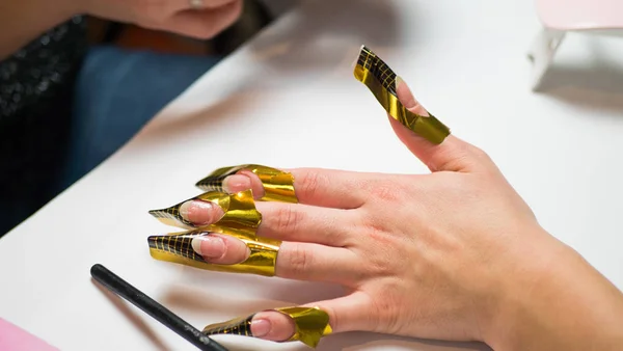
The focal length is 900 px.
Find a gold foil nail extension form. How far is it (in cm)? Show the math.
Pixel: (192, 259)
Edge pixels: (150, 246), (276, 260)
Size in pixels = √((276 − 150)² + (260 − 246)²) = 127 px
Physical size ≈ 5.5 cm
Distance = focal length × physical size ÷ size in pixels = 900 × 5.5 ÷ 127 = 39.0 cm
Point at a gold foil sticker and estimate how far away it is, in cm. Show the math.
Pixel: (300, 318)
Edge pixels: (204, 328), (328, 324)
Size in pixels = √((328 − 204)² + (328 − 324)²) = 124 px
Physical size ≈ 5.1 cm
Distance = focal length × physical size ÷ size in pixels = 900 × 5.1 ÷ 124 = 37.0 cm
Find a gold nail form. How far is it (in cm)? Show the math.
Pixel: (226, 224)
Edge pixels: (149, 237), (280, 242)
Size in pixels = √((280 − 149)² + (242 − 237)²) = 131 px
Physical size ≈ 5.7 cm
Distance = focal length × physical size ÷ size in pixels = 900 × 5.7 ÷ 131 = 39.2 cm
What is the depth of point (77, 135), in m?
0.55
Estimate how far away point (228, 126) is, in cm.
46.9
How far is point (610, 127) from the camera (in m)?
0.45
